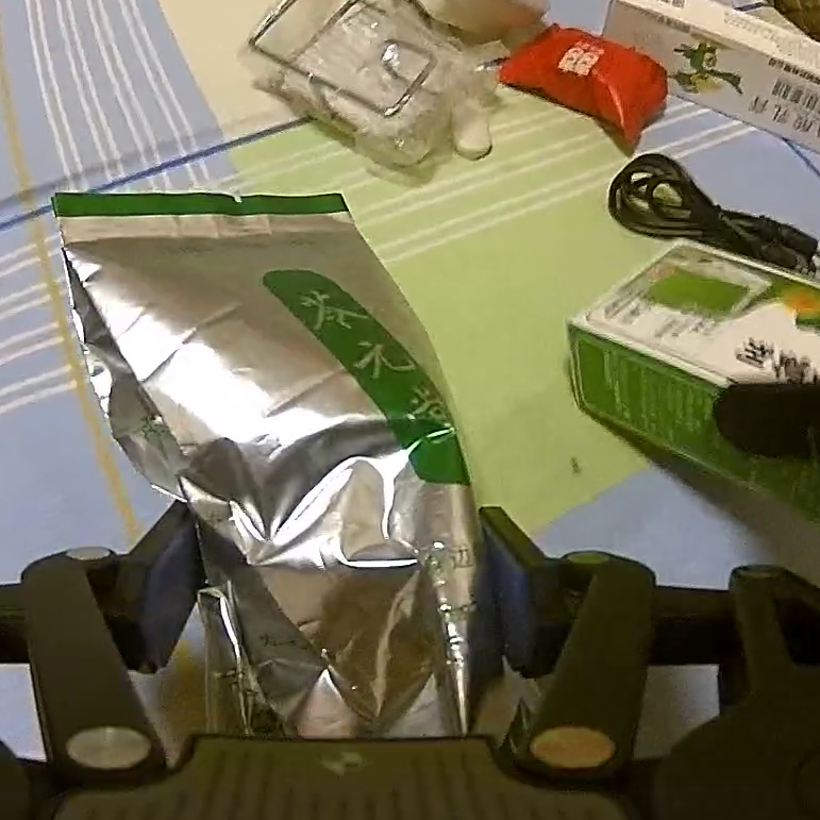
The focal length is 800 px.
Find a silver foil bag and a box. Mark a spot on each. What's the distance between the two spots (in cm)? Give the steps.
Silver foil bag: pixel (265, 374), depth ~ 14.0 cm
Box: pixel (732, 62), depth ~ 28.9 cm
Offset across the image ~ 21.2 cm
Depth offset = 28.9 - 14.0 = 14.9 cm
Total distance = sqrt(offset across the image**2 + depth offset**2) = sqrt(21.2**2 + 14.9**2) = 25.9 cm
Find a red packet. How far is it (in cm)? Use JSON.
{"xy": [597, 77], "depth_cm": 28.5}
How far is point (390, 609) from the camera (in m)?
0.12
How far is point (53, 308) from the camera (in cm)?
24.5
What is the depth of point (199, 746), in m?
0.06
